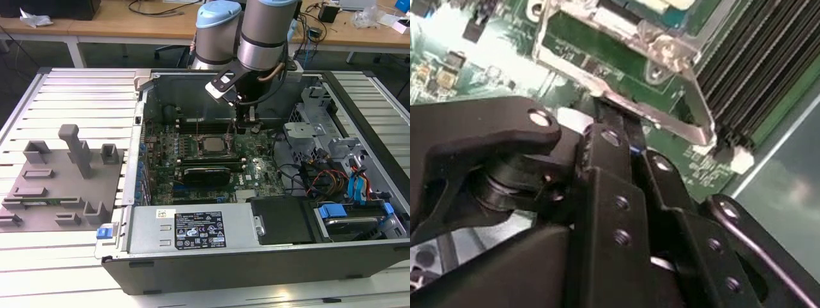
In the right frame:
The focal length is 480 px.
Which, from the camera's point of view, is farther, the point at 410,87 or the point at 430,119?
the point at 410,87

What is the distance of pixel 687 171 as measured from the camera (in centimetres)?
23.3

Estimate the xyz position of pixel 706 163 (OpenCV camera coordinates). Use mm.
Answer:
(43, 4, 232)

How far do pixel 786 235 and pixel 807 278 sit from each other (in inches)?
3.47

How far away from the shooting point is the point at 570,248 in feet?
0.273

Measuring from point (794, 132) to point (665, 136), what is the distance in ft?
0.184

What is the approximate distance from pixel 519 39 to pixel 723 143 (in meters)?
0.097

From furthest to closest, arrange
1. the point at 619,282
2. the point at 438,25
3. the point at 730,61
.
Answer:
1. the point at 730,61
2. the point at 438,25
3. the point at 619,282

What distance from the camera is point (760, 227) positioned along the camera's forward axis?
0.412ft

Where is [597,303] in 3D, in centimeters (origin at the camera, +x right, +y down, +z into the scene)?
(-0.2, 2.1, 6.7)

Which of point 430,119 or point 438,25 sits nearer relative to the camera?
point 430,119

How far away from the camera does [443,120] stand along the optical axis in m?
0.092

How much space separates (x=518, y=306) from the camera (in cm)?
6.8

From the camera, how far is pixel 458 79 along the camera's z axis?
0.646 ft

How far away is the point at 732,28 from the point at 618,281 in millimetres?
150

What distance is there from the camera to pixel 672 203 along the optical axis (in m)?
0.113

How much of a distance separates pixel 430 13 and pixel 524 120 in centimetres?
8.5

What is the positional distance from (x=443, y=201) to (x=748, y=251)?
0.228ft

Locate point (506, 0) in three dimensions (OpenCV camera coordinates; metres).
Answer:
(-0.043, -0.061, 0.182)

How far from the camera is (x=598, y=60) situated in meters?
0.199

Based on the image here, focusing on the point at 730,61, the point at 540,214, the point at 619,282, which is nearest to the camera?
the point at 619,282

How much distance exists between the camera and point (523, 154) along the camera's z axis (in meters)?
0.109

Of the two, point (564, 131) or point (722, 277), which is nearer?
point (722, 277)
